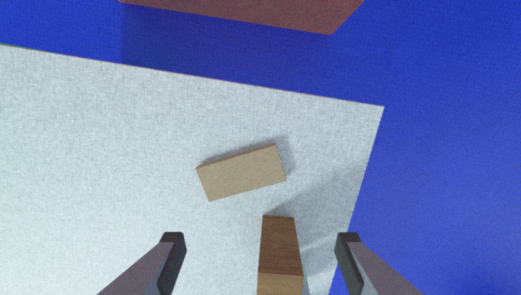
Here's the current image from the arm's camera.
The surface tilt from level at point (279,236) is 90 deg.
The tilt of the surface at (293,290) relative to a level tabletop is 0 deg.
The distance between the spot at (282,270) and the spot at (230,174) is 0.209 meters.
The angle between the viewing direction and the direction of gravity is 14 deg.
